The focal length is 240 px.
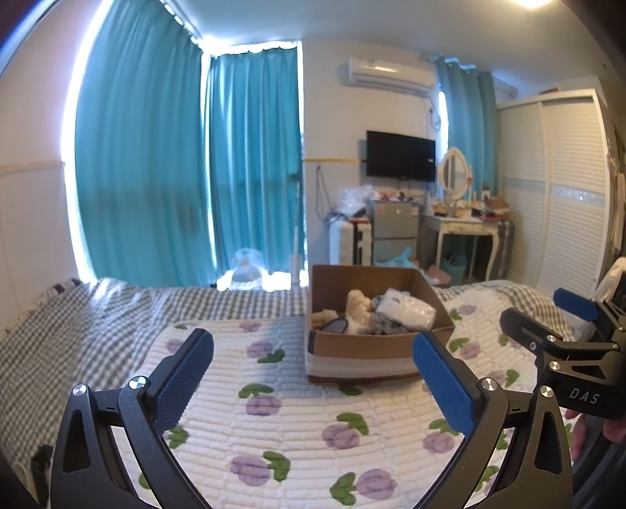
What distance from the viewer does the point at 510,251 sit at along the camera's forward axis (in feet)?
6.116

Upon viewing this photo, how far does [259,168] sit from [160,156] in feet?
3.211

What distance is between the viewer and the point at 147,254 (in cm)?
117.7

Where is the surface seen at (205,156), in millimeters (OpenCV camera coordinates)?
(-952, -981, 1907)

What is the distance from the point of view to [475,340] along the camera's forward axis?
38.1 cm

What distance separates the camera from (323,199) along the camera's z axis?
6.959 ft

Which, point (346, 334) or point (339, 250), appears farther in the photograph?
point (339, 250)

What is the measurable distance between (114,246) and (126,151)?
502mm

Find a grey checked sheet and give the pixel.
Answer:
[78, 313]

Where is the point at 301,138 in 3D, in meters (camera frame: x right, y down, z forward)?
(-0.086, -1.162, 2.021)

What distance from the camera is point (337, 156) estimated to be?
2.001 m

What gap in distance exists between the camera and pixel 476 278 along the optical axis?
7.146ft

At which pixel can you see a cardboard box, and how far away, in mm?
(364, 344), 294 mm

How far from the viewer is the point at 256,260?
2.075m

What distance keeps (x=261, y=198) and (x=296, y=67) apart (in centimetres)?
137.9

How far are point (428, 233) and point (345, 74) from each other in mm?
1690

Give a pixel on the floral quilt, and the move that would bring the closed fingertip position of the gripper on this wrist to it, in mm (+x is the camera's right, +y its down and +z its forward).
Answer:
(274, 423), offset (-47, 177, 139)

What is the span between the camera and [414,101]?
1815 mm

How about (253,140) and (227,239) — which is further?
(227,239)

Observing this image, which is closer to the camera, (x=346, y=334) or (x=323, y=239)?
(x=346, y=334)

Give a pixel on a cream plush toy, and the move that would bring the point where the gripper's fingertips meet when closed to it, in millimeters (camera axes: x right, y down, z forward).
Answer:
(358, 305), offset (86, 39, 291)
